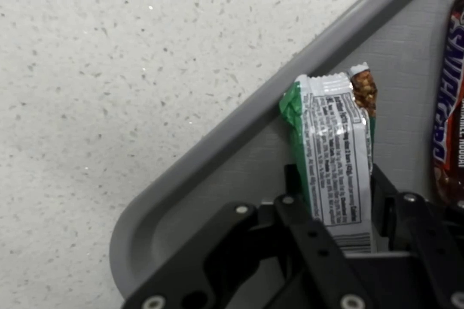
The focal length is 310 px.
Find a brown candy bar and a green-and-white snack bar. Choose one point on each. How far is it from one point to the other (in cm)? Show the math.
Brown candy bar: at (462, 107), depth ≈ 16.9 cm
Green-and-white snack bar: at (336, 129), depth ≈ 14.3 cm
Offset in the image plane ≈ 7.4 cm
Depth offset = 16.9 − 14.3 = 2.6 cm
Total distance = √(offset in the image plane² + depth offset²) = √(7.4² + 2.6²) = 7.8 cm
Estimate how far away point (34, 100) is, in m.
0.174
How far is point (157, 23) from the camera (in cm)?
16.8
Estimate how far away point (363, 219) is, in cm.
15.5
